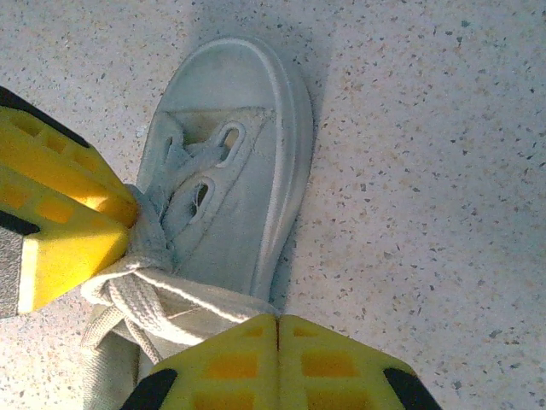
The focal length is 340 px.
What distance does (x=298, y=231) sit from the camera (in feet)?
0.660

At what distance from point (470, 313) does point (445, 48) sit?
14.4cm

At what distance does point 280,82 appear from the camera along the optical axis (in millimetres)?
169

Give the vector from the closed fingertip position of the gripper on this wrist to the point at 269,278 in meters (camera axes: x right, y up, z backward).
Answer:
(-0.004, -0.004, -0.092)

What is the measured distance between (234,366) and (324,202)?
0.448 feet

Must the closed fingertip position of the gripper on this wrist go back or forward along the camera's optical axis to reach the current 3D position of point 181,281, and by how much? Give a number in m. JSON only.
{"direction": "forward", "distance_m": 0.032}

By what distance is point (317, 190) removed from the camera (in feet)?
0.657

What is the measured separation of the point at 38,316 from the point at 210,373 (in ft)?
0.867

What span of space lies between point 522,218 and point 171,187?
6.85 inches

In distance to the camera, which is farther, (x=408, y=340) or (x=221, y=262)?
(x=408, y=340)

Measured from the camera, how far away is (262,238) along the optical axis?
6.45 inches

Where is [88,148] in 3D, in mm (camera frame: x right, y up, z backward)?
(-83, 27, -147)

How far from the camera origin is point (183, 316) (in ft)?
0.415

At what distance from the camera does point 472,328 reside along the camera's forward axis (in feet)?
0.549

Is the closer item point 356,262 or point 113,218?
point 113,218

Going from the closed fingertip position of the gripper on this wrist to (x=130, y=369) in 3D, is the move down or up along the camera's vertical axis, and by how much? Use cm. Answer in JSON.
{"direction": "down", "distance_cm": 4.4}

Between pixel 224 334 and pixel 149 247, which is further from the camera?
pixel 149 247

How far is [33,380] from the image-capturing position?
25.5 cm

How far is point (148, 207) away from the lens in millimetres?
153

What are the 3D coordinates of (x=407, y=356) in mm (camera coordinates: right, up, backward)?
(71, -78, -176)

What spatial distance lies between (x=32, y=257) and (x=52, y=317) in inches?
7.85

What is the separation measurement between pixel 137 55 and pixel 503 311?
292mm

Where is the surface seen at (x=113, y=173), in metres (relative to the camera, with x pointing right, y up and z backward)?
(-0.071, 0.015, -0.147)

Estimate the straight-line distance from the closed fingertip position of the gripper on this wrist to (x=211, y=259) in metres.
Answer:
0.064

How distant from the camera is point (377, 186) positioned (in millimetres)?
189

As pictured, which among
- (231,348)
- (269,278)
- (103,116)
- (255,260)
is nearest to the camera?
(231,348)

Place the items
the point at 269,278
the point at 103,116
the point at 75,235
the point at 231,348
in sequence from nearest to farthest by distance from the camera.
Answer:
the point at 231,348
the point at 75,235
the point at 269,278
the point at 103,116
